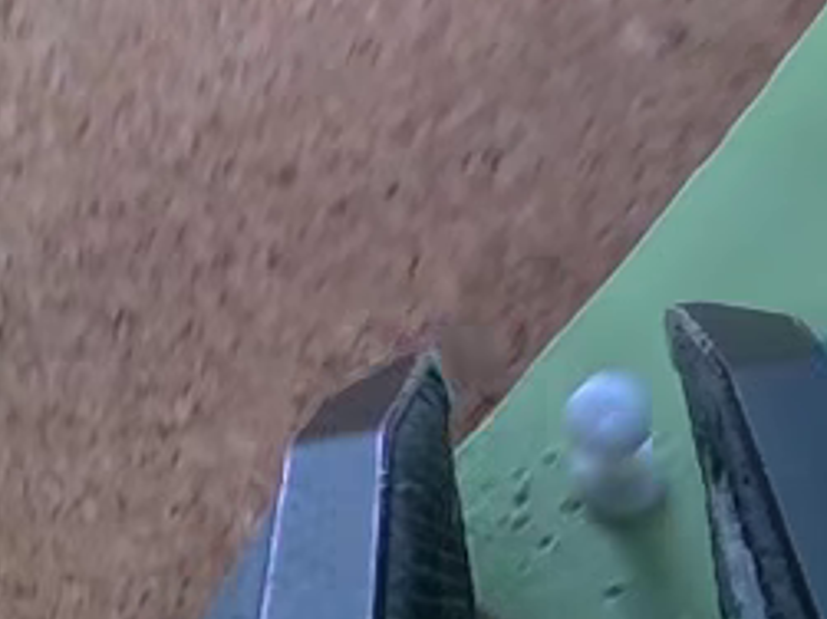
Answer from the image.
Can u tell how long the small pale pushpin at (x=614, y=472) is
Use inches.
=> I'd say 0.5 inches.
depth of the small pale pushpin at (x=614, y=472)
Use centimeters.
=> 11.7 centimeters or so.
